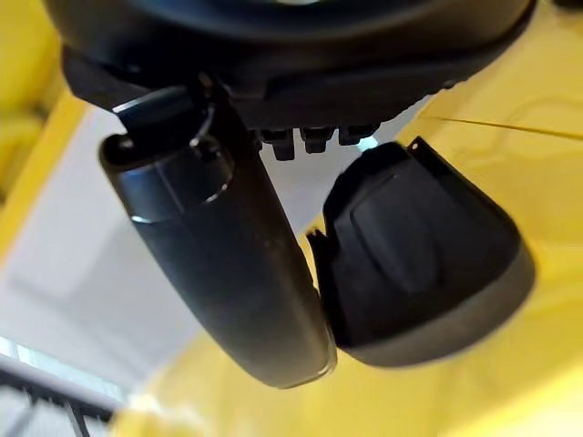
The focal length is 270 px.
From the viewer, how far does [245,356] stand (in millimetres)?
82

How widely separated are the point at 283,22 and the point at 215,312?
6.3 cm

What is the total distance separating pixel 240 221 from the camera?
6.0 cm

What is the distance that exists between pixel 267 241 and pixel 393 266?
6.4 cm

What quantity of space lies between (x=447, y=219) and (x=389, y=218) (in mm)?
21

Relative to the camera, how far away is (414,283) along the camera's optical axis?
0.103m

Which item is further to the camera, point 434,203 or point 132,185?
point 434,203

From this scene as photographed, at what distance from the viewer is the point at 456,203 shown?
4.31 inches

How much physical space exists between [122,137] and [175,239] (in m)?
0.023

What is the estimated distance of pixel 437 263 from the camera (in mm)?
103

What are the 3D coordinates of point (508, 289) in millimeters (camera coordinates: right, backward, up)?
(78, -98, -23)

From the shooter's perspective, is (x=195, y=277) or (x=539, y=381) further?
(x=539, y=381)

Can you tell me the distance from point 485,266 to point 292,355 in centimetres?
7.4

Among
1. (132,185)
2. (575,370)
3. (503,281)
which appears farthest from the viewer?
(575,370)

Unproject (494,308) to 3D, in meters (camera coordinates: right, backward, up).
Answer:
(0.073, -0.099, -0.029)

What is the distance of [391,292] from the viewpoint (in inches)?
4.10

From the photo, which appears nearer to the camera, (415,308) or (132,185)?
(132,185)

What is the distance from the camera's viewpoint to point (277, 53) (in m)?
0.044

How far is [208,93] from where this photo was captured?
0.051m

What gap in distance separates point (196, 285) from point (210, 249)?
0.011m

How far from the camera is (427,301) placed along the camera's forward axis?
0.099 m

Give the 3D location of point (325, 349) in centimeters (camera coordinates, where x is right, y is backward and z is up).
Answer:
(1.2, -9.3, -4.2)

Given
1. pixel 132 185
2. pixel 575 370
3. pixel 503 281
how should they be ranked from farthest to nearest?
pixel 575 370
pixel 503 281
pixel 132 185
